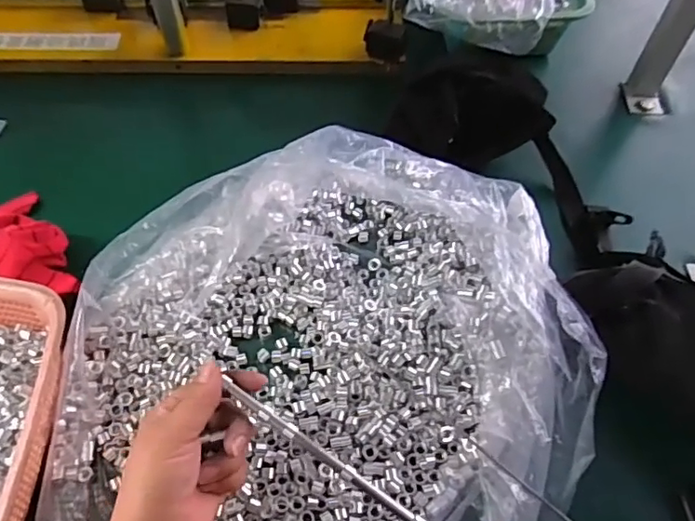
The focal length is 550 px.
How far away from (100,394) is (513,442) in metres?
0.347

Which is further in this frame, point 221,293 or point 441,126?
point 441,126

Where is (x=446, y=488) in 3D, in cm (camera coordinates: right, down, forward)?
(7.9, 18.4, 43.3)

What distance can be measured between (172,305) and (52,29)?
0.514 meters

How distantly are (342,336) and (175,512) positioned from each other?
8.47 inches

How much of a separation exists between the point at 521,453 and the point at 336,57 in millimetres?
533

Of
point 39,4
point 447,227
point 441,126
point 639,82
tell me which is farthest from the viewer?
point 39,4

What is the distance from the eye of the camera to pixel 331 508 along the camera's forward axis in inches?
16.49

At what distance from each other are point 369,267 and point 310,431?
0.182 meters

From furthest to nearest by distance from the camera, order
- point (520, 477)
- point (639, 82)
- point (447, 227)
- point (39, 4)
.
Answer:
1. point (39, 4)
2. point (639, 82)
3. point (447, 227)
4. point (520, 477)

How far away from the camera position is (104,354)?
482mm

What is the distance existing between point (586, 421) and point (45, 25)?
0.831 metres

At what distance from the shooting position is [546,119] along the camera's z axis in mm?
622

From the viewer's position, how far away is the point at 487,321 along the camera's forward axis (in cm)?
48.3

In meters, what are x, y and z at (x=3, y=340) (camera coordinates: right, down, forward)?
(-0.304, 0.072, 0.471)

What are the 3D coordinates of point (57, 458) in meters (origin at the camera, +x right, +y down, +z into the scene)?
(-0.239, 0.163, 0.433)

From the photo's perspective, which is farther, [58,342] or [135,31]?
[135,31]

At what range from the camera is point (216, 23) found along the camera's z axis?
0.779 meters

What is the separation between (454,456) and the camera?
1.466 ft

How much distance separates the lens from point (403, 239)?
1.925 feet

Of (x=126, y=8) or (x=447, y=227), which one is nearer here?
(x=447, y=227)

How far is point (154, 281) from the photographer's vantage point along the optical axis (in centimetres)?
51.7

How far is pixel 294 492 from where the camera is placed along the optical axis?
1.390 feet
